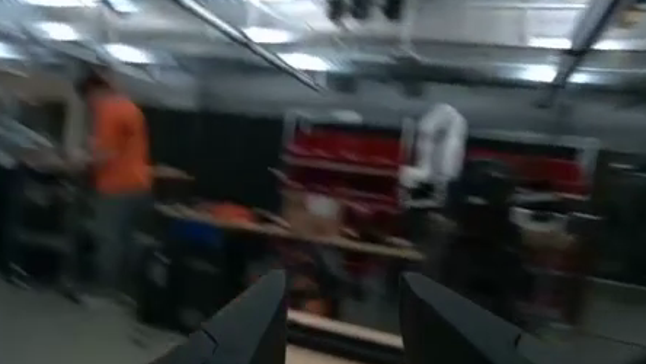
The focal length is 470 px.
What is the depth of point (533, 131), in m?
4.71
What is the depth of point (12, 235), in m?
3.66
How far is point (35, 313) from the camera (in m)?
3.13
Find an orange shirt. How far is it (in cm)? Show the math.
Position in the image: (120, 131)
Opposite edges: (119, 94), (123, 192)
Apparent size = sqrt((123 - 119)^2 + (192 - 94)^2) = 98 px
Physical size: about 69.6 cm
Depth = focal length * physical size / apparent size = 470 * 69.6 / 98 = 333.8 cm
